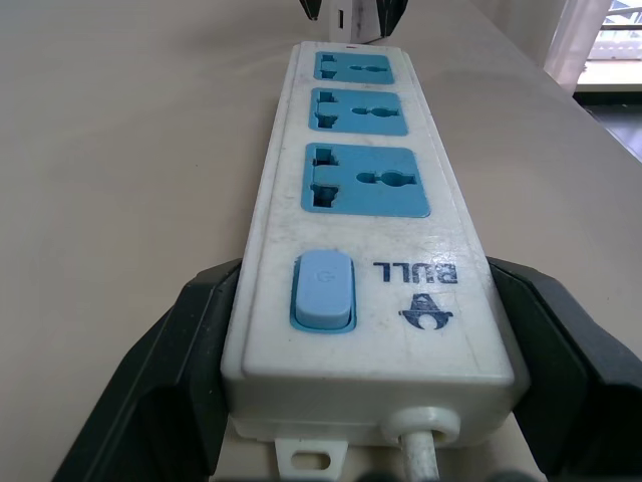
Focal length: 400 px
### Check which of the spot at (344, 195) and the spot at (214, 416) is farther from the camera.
the spot at (344, 195)

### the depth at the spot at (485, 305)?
79 mm

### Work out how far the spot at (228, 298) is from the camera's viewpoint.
81 mm

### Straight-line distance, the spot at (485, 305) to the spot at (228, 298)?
52 mm

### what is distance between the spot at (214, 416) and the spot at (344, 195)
61 mm

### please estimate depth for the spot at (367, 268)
85 mm

